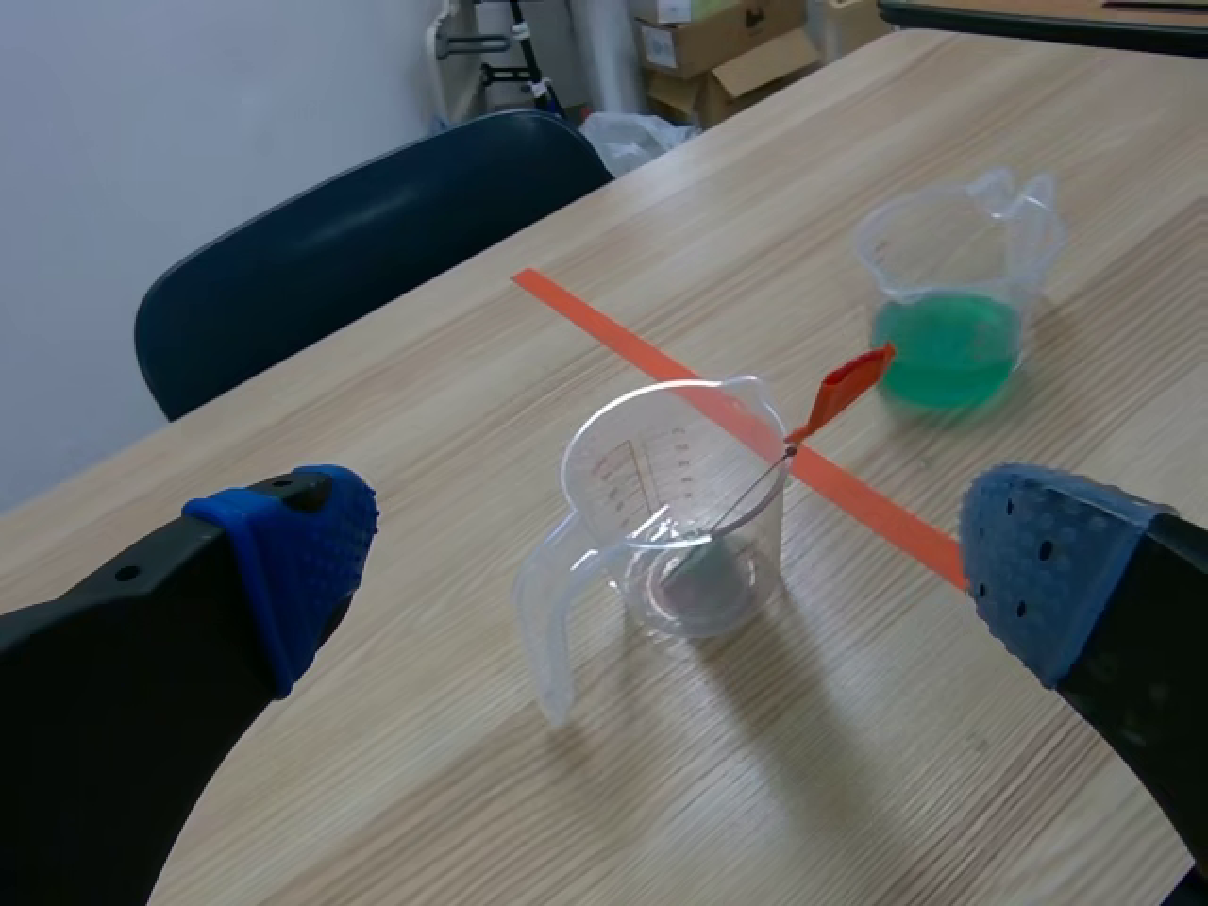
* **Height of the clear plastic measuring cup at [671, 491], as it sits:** 85 mm
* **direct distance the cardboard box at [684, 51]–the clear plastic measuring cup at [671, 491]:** 2093 mm
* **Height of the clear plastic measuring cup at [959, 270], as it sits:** 84 mm
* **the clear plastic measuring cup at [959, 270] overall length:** 112 mm
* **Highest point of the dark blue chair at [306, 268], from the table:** 68 mm
